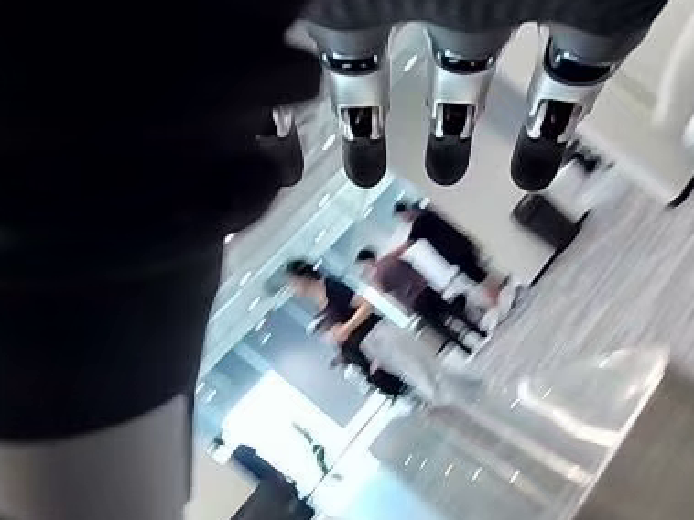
For this image, determine the depth of point [619, 54]. (in metres) Reply in plain English.
Answer:
In camera coordinates, point [619, 54] has a depth of 0.108m.
how far away is point [13, 500] from the camera in this shot
(in metres) Reply in plain English.
Answer:
Point [13, 500] appears at a camera distance of 0.071m.
Is the camera more than 0.033m away from point [185, 275]? Yes or no?
Answer:
Yes.
